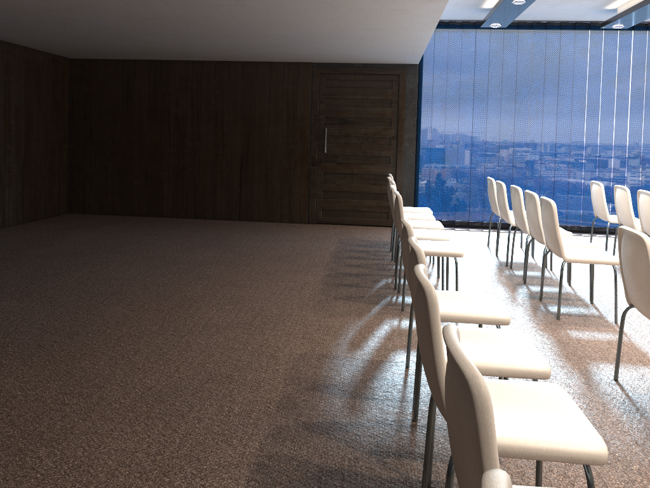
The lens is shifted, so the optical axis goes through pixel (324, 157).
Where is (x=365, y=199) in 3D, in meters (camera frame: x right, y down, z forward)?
(0.62, 0.64, 8.46)

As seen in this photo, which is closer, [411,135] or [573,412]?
[573,412]

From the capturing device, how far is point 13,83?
746 centimetres

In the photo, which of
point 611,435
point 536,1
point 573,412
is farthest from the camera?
point 536,1

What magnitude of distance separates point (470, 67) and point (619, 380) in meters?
5.93

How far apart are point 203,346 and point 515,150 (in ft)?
20.5

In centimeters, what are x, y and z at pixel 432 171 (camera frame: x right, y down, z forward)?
(165, 20, 851)

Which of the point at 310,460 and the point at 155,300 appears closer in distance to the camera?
the point at 310,460

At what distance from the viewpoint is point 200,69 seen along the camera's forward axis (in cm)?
860

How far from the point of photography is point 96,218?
848 cm

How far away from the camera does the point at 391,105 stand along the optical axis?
8.38 metres

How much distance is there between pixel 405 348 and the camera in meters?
3.52

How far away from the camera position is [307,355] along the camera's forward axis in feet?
11.0

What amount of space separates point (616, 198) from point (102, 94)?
7361 millimetres

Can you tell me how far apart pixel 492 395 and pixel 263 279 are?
343cm

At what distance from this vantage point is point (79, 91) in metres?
8.81

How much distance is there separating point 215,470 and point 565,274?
455cm

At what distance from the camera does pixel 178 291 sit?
15.2 ft

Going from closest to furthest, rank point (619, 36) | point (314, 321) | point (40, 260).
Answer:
point (314, 321)
point (40, 260)
point (619, 36)

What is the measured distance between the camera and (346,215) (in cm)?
850

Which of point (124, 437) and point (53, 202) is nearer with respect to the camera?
point (124, 437)

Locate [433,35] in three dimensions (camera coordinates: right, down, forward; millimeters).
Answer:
(1660, -1860, 8485)

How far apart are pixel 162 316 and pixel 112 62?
19.2ft
